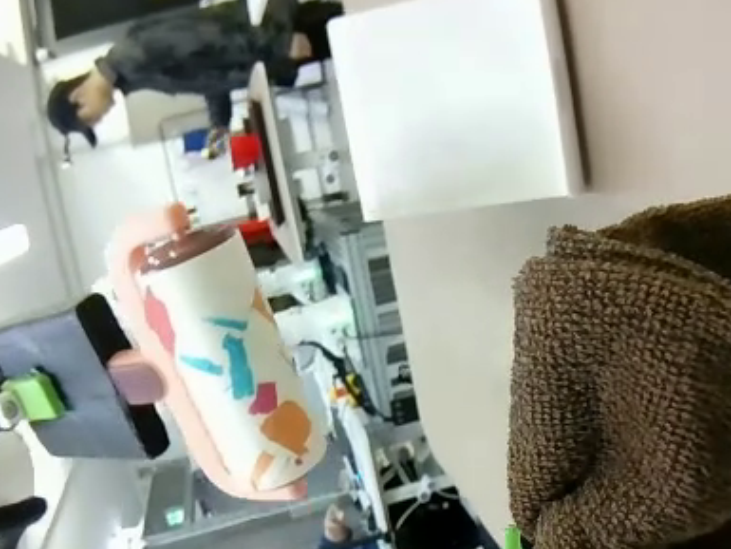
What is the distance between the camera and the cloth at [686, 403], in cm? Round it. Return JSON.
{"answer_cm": 9}
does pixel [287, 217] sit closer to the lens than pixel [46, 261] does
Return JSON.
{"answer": true}
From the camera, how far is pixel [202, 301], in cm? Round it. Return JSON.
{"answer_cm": 23}
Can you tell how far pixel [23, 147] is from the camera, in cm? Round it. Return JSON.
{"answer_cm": 488}
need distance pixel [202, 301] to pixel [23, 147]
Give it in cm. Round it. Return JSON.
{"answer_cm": 541}
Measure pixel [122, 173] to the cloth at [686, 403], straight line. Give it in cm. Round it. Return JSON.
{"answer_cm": 579}
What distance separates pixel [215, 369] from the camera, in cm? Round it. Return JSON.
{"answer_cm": 24}
